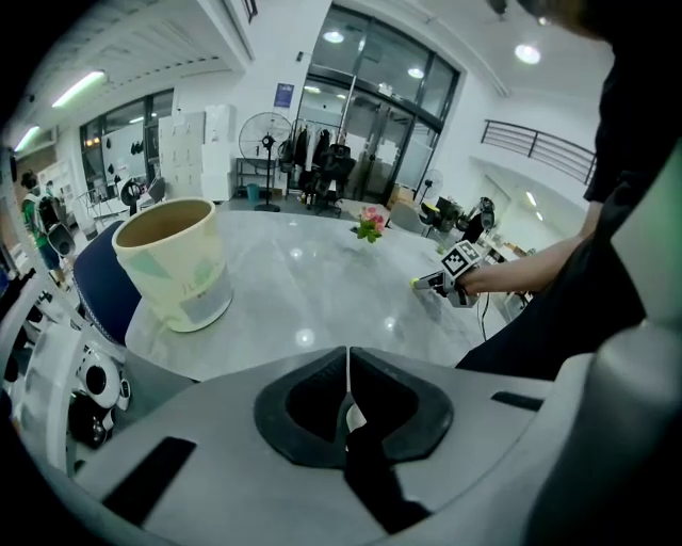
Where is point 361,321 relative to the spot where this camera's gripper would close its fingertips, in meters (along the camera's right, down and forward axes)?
(0.028, 0.062, 0.243)

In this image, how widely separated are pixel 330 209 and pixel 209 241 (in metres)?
2.935

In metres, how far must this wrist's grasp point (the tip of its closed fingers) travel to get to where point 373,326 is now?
0.256

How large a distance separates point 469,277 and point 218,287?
0.542 meters

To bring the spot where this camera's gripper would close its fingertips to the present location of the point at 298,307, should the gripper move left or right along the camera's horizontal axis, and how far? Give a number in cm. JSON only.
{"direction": "left", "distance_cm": 11.1}

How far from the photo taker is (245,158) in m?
2.296

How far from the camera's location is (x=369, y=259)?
555 mm

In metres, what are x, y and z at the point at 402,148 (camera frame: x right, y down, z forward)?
(1.408, -3.048, 3.339)

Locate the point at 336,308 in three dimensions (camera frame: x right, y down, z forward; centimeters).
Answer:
(-2.2, 8.8, 36.4)

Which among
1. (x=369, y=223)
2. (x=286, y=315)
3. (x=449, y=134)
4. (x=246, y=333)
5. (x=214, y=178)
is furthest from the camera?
(x=449, y=134)

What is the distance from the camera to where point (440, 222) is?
3876 mm

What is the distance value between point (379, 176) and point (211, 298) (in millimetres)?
4397

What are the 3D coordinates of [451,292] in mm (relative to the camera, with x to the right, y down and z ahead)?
(286, 60, 390)

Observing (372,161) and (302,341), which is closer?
(302,341)

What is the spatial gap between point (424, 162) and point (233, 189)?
469.2 centimetres

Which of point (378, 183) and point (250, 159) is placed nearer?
point (250, 159)

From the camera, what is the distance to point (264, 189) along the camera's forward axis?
107.02 inches

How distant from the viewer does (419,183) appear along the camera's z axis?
407.7cm

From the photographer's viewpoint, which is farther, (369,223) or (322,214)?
(322,214)

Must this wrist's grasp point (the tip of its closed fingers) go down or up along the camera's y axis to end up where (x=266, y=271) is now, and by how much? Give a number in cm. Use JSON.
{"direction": "up", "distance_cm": 5.1}

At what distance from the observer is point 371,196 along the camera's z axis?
4.035m

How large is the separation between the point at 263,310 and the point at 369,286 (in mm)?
278

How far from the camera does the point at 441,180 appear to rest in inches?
137.28

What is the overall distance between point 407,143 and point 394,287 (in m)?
4.441

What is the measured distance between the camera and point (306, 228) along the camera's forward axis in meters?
0.616

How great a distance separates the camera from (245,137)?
2.120 m

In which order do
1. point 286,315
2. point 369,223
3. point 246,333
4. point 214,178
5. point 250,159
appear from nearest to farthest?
1. point 246,333
2. point 286,315
3. point 369,223
4. point 214,178
5. point 250,159
